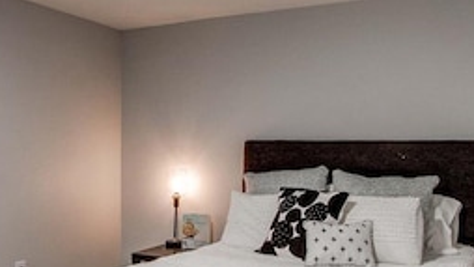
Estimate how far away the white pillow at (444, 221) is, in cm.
339.8
